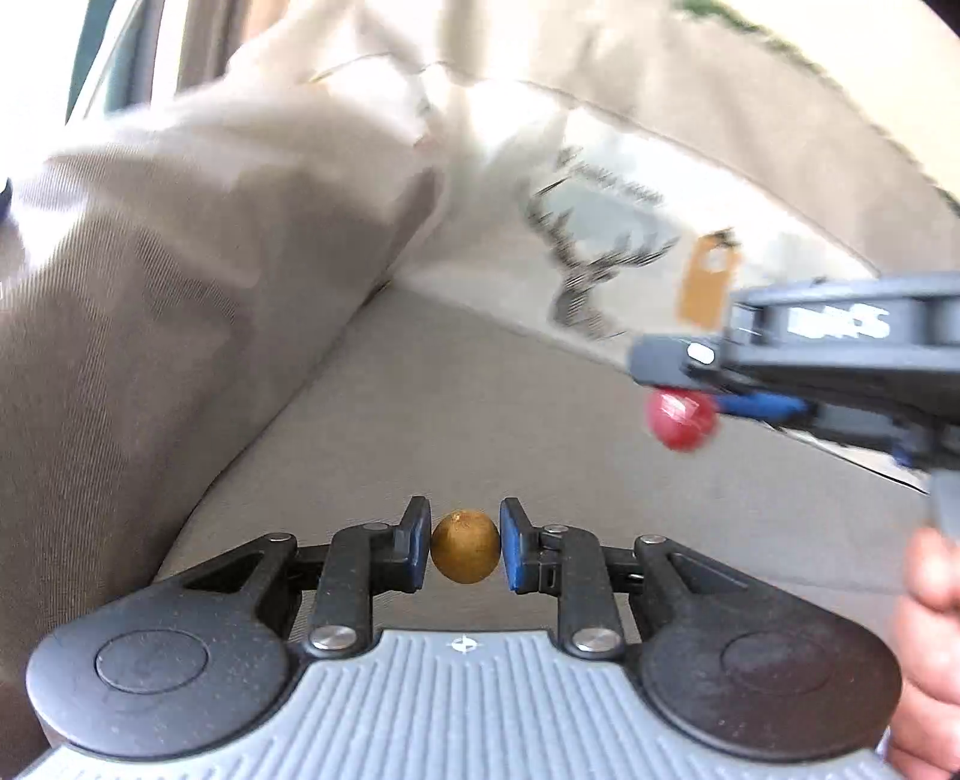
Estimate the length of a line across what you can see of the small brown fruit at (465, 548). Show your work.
Physical size ≈ 2.3 cm
Opposite edges: (465, 509), (465, 584)
Size in the image = 584 - 509 = 75 px
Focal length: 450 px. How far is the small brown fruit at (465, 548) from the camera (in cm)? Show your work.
Depth = focal length * physical size / size in the image = 450 * 2.3 / 75 = 13.8 cm
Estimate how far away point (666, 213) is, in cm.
45.4
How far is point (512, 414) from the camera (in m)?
0.327
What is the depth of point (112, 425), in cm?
10.7
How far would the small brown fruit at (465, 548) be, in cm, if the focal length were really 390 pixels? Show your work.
Depth = focal length * physical size / size in the image = 390 * 2.3 / 75 = 12.0 cm
